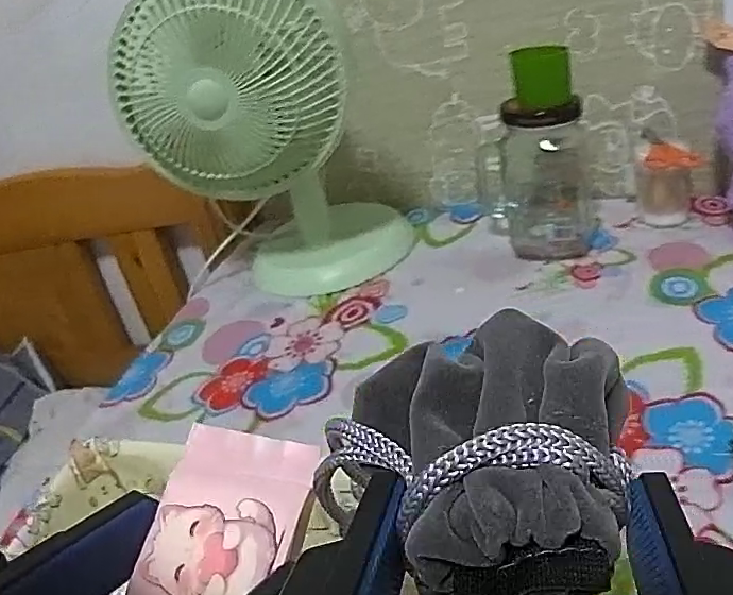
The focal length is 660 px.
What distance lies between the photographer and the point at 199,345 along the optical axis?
596 mm

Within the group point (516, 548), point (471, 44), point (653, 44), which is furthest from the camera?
point (471, 44)

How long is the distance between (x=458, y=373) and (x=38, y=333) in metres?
1.103

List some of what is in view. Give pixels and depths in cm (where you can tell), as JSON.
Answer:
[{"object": "glass jar", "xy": [547, 193]}, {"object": "grey velvet pouch", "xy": [508, 438], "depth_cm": 9.8}, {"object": "green desk fan", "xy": [237, 108], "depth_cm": 49.5}]

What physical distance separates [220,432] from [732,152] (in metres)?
0.542

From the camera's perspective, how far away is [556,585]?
0.089 m

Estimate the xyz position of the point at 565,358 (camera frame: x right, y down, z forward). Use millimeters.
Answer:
(36, 11, 115)

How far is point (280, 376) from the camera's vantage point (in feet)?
1.711

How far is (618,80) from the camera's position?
0.606 metres

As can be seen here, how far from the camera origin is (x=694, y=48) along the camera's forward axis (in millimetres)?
561

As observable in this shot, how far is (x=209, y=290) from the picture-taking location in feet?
2.272

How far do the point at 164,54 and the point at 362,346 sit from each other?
0.947ft

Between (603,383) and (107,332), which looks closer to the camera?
(603,383)

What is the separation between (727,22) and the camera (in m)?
0.535

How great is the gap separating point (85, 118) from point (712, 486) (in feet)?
2.807

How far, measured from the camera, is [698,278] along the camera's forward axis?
0.494 meters

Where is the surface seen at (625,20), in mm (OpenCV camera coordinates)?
(243, -280, 571)

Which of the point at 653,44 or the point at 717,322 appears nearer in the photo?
the point at 717,322
